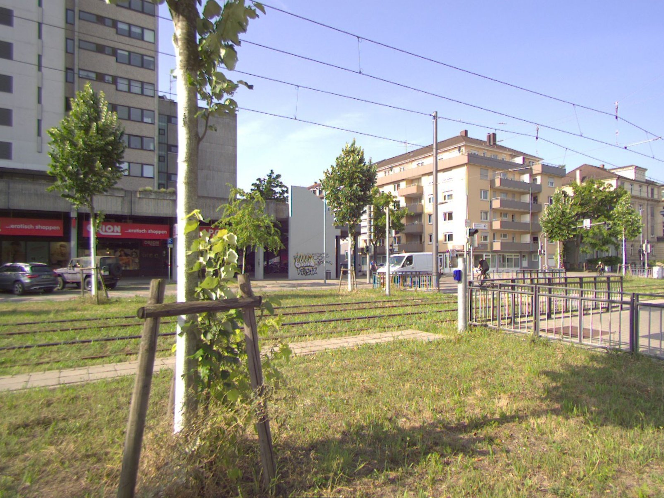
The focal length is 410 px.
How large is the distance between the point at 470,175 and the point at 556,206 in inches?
1130

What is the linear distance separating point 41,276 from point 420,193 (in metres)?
49.7

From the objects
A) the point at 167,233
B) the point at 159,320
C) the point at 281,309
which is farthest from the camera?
the point at 281,309

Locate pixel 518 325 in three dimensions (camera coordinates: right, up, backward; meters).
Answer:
(3.72, -1.48, -8.27)

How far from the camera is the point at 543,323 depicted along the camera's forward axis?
865 centimetres

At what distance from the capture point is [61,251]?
33226mm

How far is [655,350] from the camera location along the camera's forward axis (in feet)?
20.7

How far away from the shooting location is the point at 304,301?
13.4m

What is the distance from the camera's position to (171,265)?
7.62 ft

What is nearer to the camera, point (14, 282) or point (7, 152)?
point (14, 282)

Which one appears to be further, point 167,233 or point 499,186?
point 499,186

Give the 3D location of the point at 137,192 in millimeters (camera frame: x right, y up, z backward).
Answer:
(-14394, 4002, -29938)

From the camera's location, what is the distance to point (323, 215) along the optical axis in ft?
107

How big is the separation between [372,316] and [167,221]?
326 inches

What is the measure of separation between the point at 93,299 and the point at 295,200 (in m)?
25.6

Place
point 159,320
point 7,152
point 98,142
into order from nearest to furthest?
point 159,320 < point 98,142 < point 7,152

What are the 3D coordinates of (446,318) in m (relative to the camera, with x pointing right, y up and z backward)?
(2.65, -1.54, -9.52)

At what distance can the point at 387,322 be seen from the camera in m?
8.84

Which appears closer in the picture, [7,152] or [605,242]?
[7,152]

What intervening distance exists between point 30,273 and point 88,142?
13106 mm

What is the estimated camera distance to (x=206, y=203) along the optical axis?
3269 cm

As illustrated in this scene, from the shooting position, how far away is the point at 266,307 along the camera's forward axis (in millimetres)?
11869

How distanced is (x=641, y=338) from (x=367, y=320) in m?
5.06
